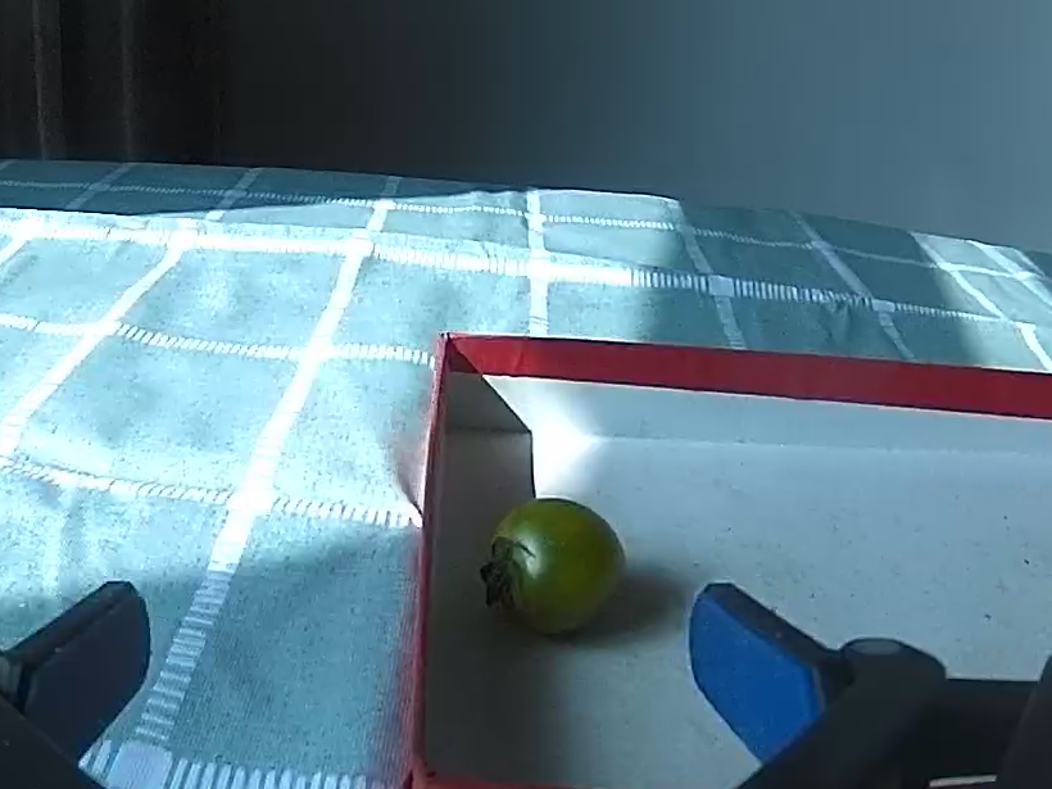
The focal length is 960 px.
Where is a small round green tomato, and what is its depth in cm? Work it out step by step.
Position in the image: (558, 566)
Opposite edges: (494, 531), (608, 597)
Size in pixels = √((608 − 494)² + (597 − 531)²) = 132 px
Real size ≈ 3.4 cm
Distance = focal length × real size ÷ size in pixels = 960 × 3.4 ÷ 132 = 24.7 cm
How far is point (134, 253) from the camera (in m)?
0.47
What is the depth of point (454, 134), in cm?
121.5
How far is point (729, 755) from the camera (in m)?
0.20
